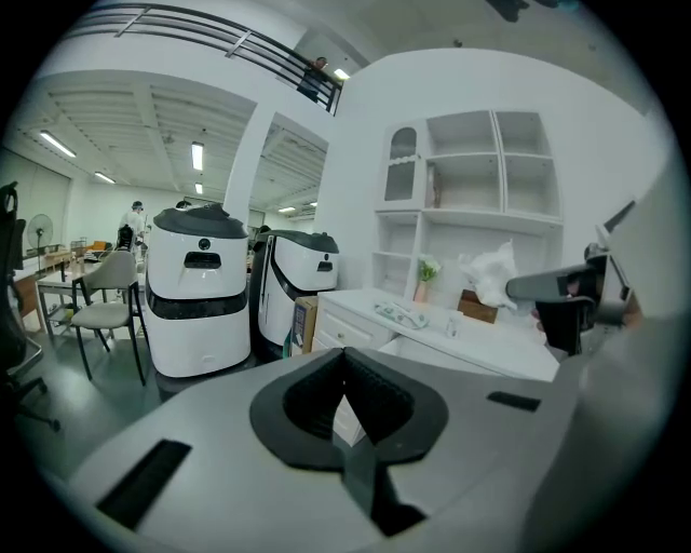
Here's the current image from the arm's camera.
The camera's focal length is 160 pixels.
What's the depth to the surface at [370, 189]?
approx. 51.5 in
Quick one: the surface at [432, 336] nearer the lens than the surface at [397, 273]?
yes
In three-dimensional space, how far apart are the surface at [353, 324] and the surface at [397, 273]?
approx. 25.0 in
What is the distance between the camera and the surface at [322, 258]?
approx. 46.1 in
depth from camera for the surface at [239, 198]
approx. 49.2 in
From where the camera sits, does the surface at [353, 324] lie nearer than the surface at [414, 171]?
yes
